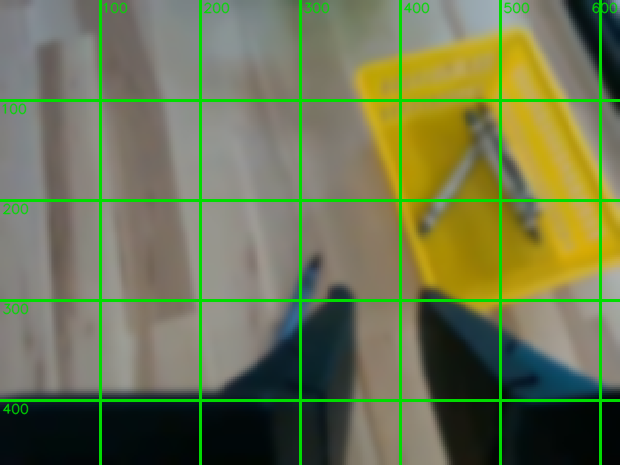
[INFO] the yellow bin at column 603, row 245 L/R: Right.
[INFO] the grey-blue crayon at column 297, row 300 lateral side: Left.
